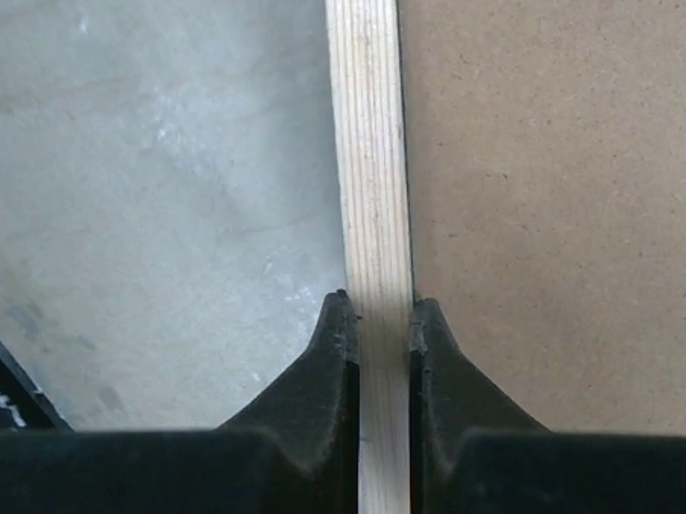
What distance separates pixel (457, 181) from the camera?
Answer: 18 centimetres
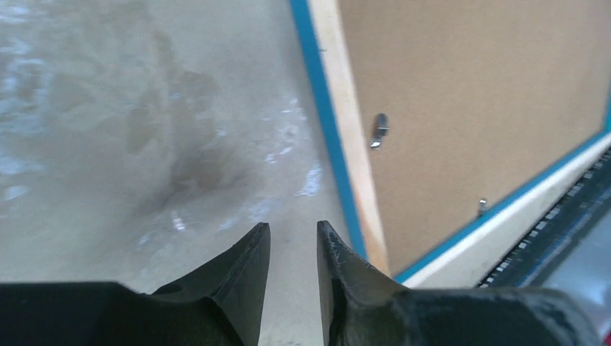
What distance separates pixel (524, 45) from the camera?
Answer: 23 centimetres
